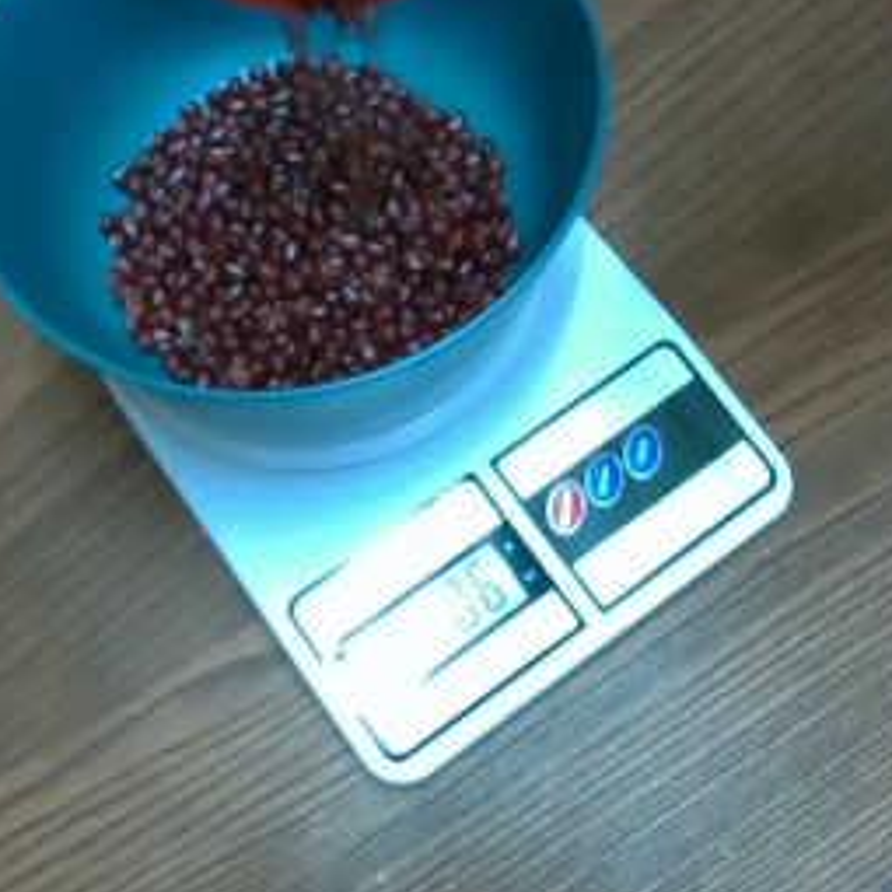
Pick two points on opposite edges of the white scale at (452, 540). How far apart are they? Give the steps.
Actual size ≈ 15.1 cm
Opposite edges: (250, 593), (663, 310)
Size in the image = √((663 − 250)² + (593 − 310)²) = 501 px
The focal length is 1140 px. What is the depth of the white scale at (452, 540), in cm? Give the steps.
Distance from the camera = focal length × actual size / size in the image = 1140 × 15.1 / 501 = 34.4 cm
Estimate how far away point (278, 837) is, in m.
0.33
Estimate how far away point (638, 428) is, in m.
0.34
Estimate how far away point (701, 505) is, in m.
0.34
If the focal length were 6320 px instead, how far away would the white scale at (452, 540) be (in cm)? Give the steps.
Distance from the camera = focal length × actual size / size in the image = 6320 × 15.1 / 501 = 190.5 cm
